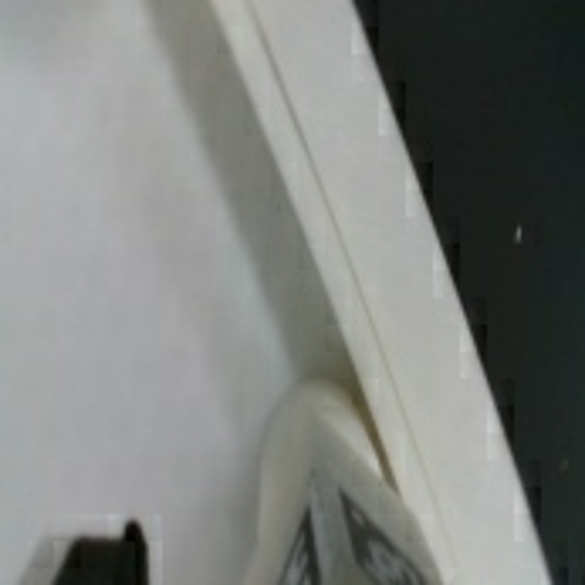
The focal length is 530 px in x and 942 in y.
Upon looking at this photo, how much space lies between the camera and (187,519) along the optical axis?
0.161m

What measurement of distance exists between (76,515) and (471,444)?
0.367 feet

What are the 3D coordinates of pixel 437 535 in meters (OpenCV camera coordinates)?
(0.038, 0.035, 0.136)

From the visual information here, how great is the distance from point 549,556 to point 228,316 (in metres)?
0.112

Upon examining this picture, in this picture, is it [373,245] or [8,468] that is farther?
[8,468]

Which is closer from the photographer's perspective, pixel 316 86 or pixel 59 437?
pixel 316 86

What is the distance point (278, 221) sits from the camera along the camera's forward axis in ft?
0.516

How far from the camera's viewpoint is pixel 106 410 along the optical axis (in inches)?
6.23

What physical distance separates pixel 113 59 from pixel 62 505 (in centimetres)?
7.3

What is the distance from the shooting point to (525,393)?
165mm

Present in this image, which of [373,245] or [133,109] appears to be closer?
[373,245]

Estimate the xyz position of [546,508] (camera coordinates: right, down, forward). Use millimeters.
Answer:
(82, 39, 168)

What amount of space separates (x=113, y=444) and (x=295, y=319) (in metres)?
0.056

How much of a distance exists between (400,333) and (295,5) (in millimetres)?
52

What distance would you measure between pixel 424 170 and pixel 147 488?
9.8cm

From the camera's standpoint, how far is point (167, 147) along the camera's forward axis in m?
0.155

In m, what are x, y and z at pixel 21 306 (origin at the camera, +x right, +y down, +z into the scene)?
(-0.075, 0.002, 0.155)

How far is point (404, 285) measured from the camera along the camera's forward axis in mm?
132

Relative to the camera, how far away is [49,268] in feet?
0.509

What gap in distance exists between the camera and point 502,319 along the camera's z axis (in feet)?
0.536

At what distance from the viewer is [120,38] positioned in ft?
0.500
